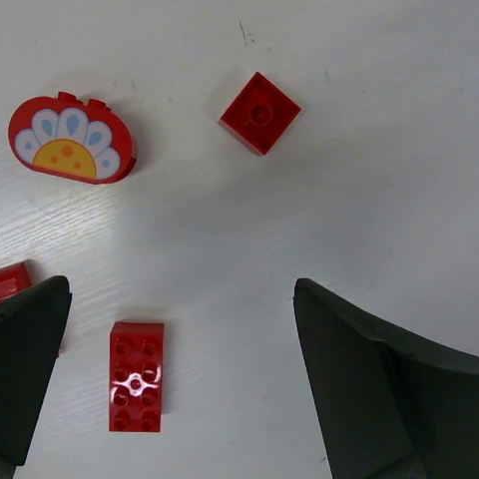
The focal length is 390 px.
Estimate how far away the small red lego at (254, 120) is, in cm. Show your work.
True size ≈ 3.4 cm
Edges: (239, 140), (279, 90)
Size in pixels = √((279 - 239)² + (140 - 90)²) = 64 px
Distance = focal length × true size / size in pixels = 390 × 3.4 / 64 = 20.7 cm
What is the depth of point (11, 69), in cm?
22.2
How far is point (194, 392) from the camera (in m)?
0.254
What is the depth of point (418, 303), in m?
0.252
